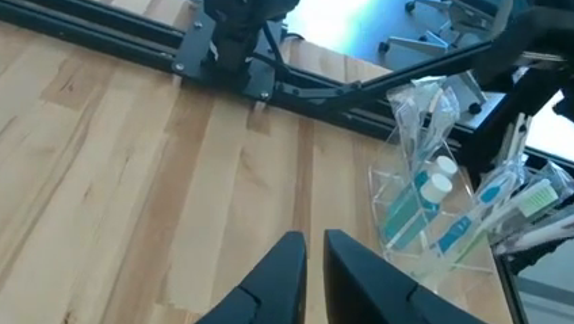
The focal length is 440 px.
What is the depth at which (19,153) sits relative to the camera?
0.399 m

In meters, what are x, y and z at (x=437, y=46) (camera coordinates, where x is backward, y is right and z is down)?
(-2.712, 0.924, -0.704)

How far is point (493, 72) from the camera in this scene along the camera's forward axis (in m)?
0.261

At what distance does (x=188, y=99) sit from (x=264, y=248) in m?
0.215

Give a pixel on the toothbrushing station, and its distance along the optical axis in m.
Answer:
[444,180], 0.426 m

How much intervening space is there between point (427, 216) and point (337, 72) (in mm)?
330

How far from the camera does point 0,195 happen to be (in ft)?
1.199

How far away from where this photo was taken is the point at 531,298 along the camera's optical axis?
1673 millimetres

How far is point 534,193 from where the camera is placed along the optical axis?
0.308 meters

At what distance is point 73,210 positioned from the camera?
38.0 centimetres

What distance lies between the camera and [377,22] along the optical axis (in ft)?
9.018

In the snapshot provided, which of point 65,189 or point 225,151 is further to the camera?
point 225,151

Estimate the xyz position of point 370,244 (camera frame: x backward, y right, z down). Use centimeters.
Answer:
(-47.0, 8.9, 8.9)

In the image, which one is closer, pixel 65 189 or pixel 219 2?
pixel 65 189

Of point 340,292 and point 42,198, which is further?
point 42,198

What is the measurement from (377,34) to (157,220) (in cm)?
245.7

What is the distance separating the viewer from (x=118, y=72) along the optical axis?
51.8 cm

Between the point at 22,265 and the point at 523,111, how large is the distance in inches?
22.14
